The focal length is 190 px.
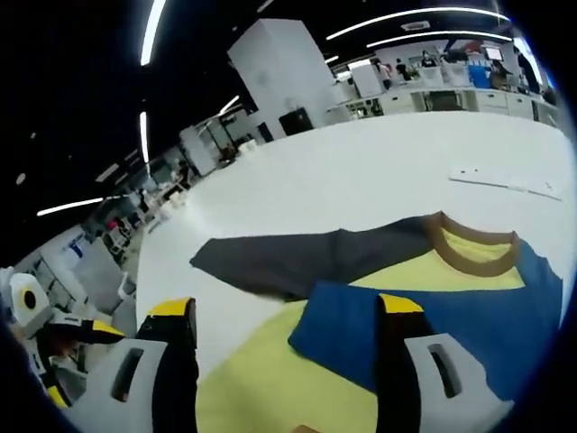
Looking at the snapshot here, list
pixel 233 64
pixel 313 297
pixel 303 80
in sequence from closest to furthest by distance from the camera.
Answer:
1. pixel 313 297
2. pixel 303 80
3. pixel 233 64

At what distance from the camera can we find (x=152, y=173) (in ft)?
16.931

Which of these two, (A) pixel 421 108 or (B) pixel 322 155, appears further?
(A) pixel 421 108

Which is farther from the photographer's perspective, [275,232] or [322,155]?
[322,155]

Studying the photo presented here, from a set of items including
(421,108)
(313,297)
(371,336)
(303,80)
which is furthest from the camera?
(303,80)

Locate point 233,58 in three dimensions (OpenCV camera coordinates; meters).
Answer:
(-0.889, -2.793, 2.405)

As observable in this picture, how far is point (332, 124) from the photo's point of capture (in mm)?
2629

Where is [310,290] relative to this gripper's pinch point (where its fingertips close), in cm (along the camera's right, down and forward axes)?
(1.8, 2.7, 7.4)

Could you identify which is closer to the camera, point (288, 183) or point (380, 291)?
point (380, 291)

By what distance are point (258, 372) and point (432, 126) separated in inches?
28.78

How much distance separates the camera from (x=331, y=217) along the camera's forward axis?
0.313m

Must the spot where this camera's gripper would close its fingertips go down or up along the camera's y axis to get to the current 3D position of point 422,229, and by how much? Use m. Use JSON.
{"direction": "up", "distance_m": 0.040}

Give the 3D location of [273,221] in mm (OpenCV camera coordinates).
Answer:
(-22, 9, 388)

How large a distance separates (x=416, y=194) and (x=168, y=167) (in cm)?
678.3

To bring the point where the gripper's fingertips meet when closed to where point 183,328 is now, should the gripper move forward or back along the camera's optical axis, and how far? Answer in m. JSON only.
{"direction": "back", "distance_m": 0.062}

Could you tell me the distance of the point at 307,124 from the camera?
244.3 cm

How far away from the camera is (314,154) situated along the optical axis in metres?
0.644

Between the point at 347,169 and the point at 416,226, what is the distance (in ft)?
0.900

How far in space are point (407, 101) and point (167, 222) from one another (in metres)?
2.379

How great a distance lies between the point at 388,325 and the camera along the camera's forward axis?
0.071m

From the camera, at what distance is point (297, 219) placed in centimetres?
35.4

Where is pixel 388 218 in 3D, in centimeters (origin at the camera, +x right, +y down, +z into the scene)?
(14.9, 0.2, 24.7)

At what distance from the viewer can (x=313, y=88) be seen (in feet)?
7.746

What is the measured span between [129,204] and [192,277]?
681.6 centimetres

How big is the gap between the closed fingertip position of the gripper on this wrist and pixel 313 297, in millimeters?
77

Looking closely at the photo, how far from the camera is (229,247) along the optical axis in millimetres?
377

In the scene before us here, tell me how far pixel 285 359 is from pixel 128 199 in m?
7.084
